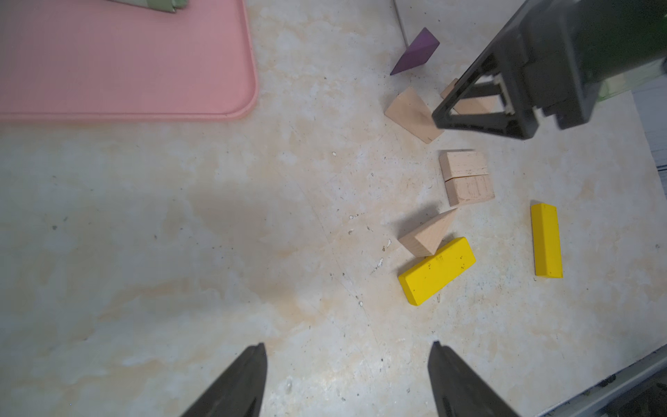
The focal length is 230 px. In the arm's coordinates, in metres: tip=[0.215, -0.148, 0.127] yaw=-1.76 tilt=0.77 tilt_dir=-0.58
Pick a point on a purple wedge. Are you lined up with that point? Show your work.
Purple wedge: at (414, 52)
Where the gripper would land if it went straight down: (292, 308)
Gap right in the image ~ 0.125 m
Gap up in the image ~ 0.259 m
Image right, in the arm's axes = (cos(yaw), sin(yaw)) = (cos(-1.76), sin(-1.76)) = (-0.188, -0.982)
Image up, in the arm's axes = (-sin(yaw), cos(yaw)) = (0.982, -0.188)
Move = gap right * image right + gap up * image up = 0.125 * (-0.188, -0.982) + 0.259 * (0.982, -0.188) = (0.231, -0.171) m
Goal = tip + move = (0.215, -0.148) + (0.231, -0.171) = (0.446, -0.319) m
Distance to move = sqrt(0.231**2 + (-0.171)**2) = 0.287 m
Lined up (within 0.02 m)? 0.287 >= 0.02, so no
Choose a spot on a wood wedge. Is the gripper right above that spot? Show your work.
Wood wedge: at (427, 234)
Where the gripper would land if it went straight down: (292, 308)
Gap right in the image ~ 0.121 m
Gap up in the image ~ 0.062 m
Image right, in the arm's axes = (cos(yaw), sin(yaw)) = (cos(-1.76), sin(-1.76)) = (-0.188, -0.982)
Image up, in the arm's axes = (-sin(yaw), cos(yaw)) = (0.982, -0.188)
Move = gap right * image right + gap up * image up = 0.121 * (-0.188, -0.982) + 0.062 * (0.982, -0.188) = (0.038, -0.130) m
Goal = tip + move = (0.215, -0.148) + (0.038, -0.130) = (0.253, -0.278) m
Distance to move = sqrt(0.038**2 + (-0.130)**2) = 0.135 m
Lined up (within 0.02 m)? 0.135 >= 0.02, so no
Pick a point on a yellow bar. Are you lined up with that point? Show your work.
Yellow bar: at (436, 270)
Where the gripper would land if it went straight down: (292, 308)
Gap right in the image ~ 0.142 m
Gap up in the image ~ 0.029 m
Image right, in the arm's axes = (cos(yaw), sin(yaw)) = (cos(-1.76), sin(-1.76)) = (-0.188, -0.982)
Image up, in the arm's axes = (-sin(yaw), cos(yaw)) = (0.982, -0.188)
Move = gap right * image right + gap up * image up = 0.142 * (-0.188, -0.982) + 0.029 * (0.982, -0.188) = (0.002, -0.145) m
Goal = tip + move = (0.215, -0.148) + (0.002, -0.145) = (0.217, -0.293) m
Distance to move = sqrt(0.002**2 + (-0.145)**2) = 0.145 m
Lined up (within 0.02 m)? 0.145 >= 0.02, so no
